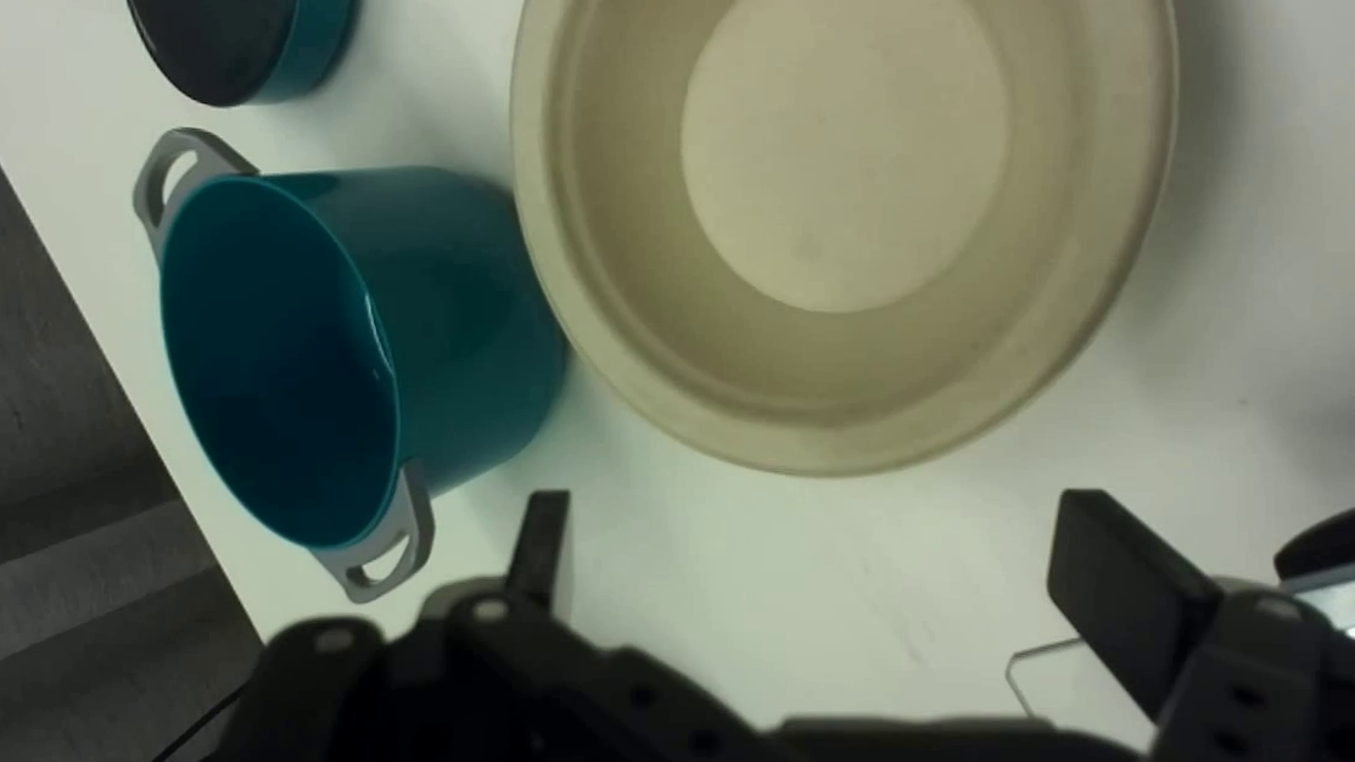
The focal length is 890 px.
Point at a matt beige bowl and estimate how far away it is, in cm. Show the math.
Location: (843, 153)
Opposite edges: (524, 222), (1147, 222)
Span in the image = 1147 - 524 = 623 px
True span ≈ 15.1 cm
Distance = focal length · true span / span in the image = 890 · 15.1 / 623 = 21.6 cm
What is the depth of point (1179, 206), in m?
0.191
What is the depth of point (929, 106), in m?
0.212
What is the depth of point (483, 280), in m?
0.266
